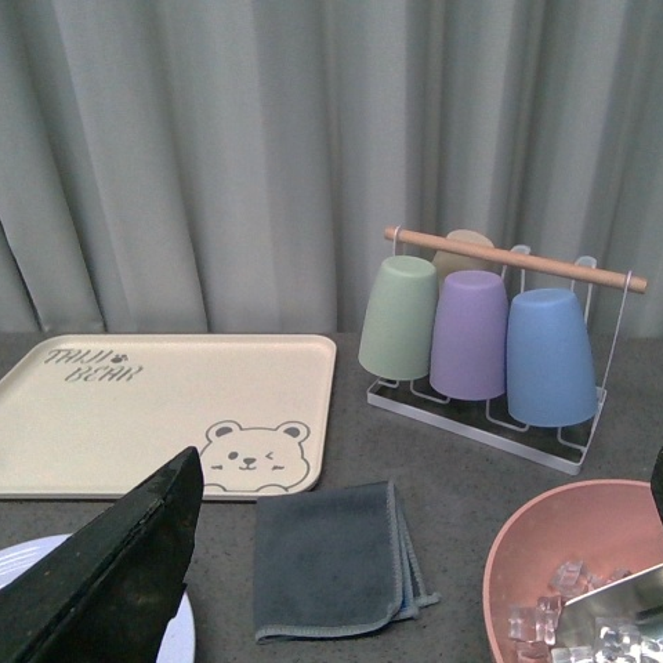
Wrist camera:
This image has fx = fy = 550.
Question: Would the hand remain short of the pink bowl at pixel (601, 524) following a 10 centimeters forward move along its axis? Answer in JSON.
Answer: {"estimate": true}

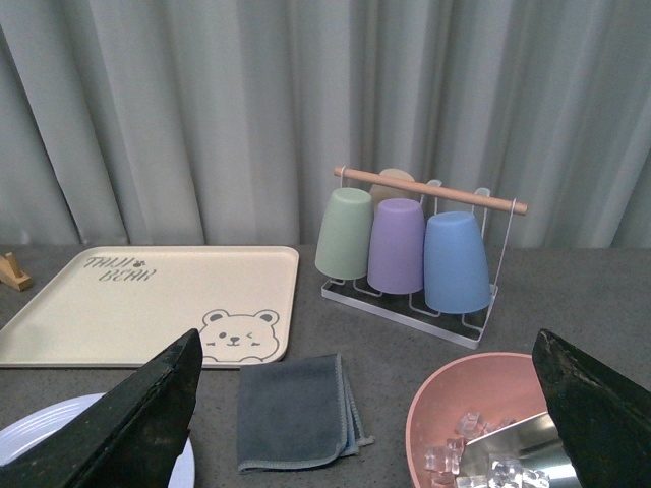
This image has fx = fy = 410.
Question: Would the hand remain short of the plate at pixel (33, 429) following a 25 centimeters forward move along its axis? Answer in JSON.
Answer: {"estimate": false}

